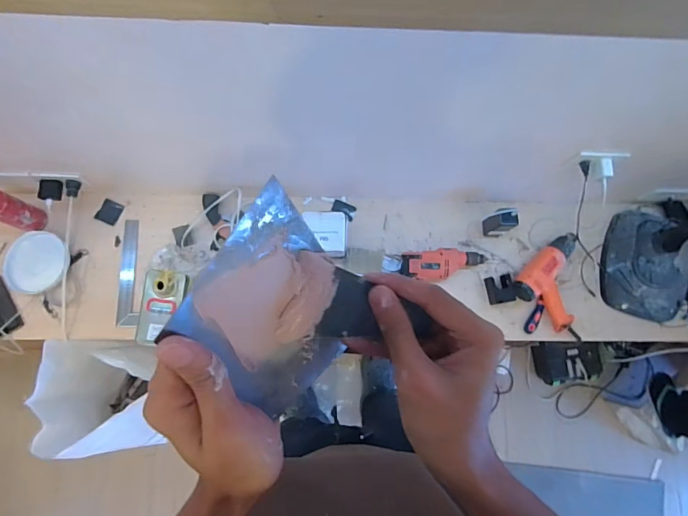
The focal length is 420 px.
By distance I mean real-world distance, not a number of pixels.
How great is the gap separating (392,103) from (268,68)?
34.5 centimetres

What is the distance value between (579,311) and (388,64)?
88.8cm

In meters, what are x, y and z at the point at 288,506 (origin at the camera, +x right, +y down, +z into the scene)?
(-0.050, 0.224, 0.377)

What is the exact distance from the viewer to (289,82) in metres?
1.13

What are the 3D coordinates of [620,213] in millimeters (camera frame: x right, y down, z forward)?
(855, -138, 1290)

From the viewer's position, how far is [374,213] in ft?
4.07

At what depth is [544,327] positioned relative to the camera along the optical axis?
47.26 inches

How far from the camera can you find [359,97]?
114.3cm

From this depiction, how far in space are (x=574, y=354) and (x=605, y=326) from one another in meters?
0.81

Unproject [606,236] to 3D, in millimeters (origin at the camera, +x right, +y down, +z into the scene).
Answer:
(794, -66, 1261)

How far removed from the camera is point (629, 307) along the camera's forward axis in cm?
120.8

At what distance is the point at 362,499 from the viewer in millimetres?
375

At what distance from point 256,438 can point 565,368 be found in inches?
80.98

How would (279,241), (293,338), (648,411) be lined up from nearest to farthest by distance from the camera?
(279,241) < (293,338) < (648,411)

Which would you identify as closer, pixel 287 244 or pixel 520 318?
pixel 287 244

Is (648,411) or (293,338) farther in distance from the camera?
(648,411)

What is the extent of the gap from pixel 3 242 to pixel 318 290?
1.31 m

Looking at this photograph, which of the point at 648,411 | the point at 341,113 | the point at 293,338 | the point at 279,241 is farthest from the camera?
the point at 648,411

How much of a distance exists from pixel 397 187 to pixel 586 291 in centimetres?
63.0

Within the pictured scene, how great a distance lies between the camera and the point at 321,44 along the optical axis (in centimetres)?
108.4

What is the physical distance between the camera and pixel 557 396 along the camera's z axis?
197.6 centimetres

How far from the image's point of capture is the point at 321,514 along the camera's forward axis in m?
0.37
